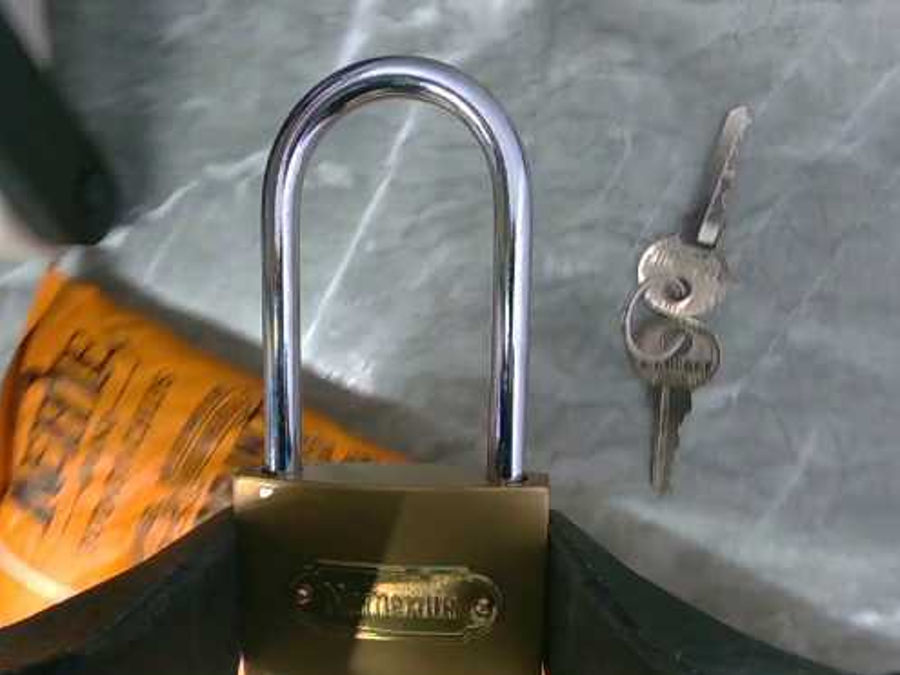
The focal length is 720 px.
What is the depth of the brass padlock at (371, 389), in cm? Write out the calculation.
Physical size ≈ 4.6 cm
Edges: (266, 389), (524, 389)
Size in the image = 524 - 266 = 258 px
Distance from the camera = focal length * physical size / size in the image = 720 * 4.6 / 258 = 12.8 cm
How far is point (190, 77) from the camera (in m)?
0.172
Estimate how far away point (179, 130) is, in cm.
17.7
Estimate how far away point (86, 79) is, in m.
0.178
